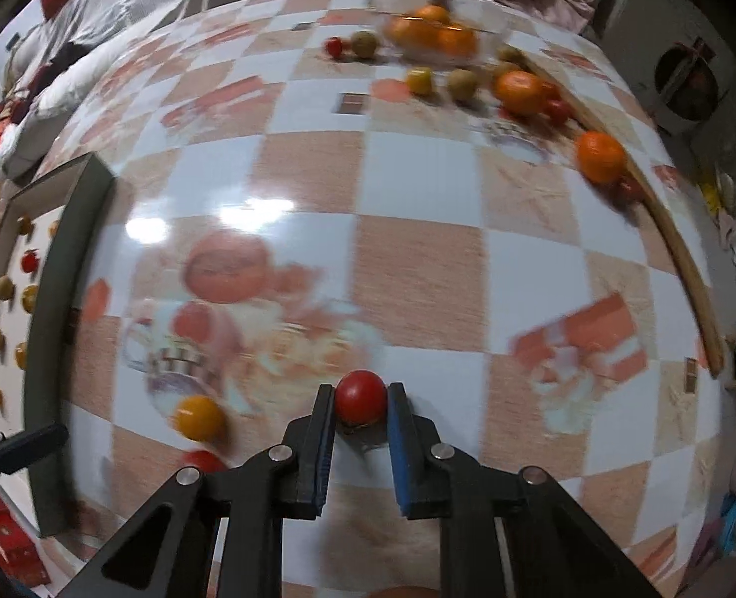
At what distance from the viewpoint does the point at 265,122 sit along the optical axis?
17.5 centimetres

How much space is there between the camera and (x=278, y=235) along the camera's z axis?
14.9 centimetres

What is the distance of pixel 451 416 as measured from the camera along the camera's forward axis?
0.404 ft

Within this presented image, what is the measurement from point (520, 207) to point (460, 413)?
0.115m

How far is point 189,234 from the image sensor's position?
151mm

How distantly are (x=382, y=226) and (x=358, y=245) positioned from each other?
0.63 inches

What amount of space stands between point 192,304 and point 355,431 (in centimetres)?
10.2

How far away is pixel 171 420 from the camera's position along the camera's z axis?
0.402 feet

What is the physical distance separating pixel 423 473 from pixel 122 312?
0.587ft

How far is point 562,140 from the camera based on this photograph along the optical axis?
6.78 inches

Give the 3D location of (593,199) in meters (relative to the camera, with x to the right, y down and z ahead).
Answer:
(0.152, -0.069, 0.157)

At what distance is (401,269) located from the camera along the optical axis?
5.62 inches

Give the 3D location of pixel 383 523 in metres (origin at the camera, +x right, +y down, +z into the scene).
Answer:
(0.008, 0.099, 0.109)

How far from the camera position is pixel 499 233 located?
148 mm

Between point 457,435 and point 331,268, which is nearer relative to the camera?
point 457,435

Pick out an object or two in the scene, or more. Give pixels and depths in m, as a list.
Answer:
- checked tabletop (416, 276): 0.142 m
- red cherry tomato (361, 396): 0.110 m

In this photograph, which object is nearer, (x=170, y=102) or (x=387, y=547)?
(x=387, y=547)

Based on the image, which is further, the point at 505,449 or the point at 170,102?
the point at 170,102
